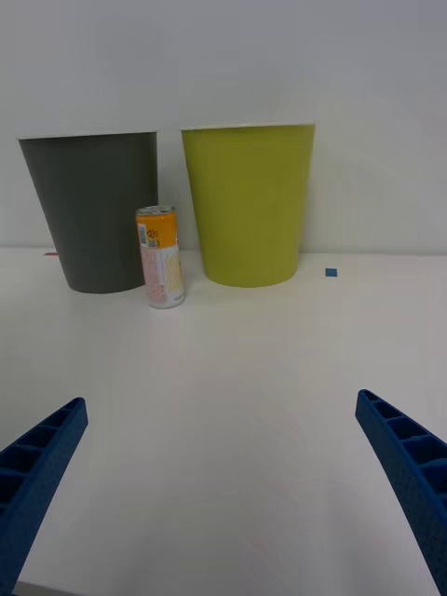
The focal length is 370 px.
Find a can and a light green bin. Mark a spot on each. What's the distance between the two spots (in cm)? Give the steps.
Can: at (157, 233), depth ≈ 46.4 cm
Light green bin: at (249, 201), depth ≈ 49.8 cm
Offset across the image ≈ 12.8 cm
Depth offset = 49.8 - 46.4 = 3.4 cm
Straight-line distance = sqrt(offset across the image^2 + depth offset^2) = sqrt(12.8^2 + 3.4^2) = 13.2 cm
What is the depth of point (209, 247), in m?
0.57
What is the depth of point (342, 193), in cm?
64.4
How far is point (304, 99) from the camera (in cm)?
58.7
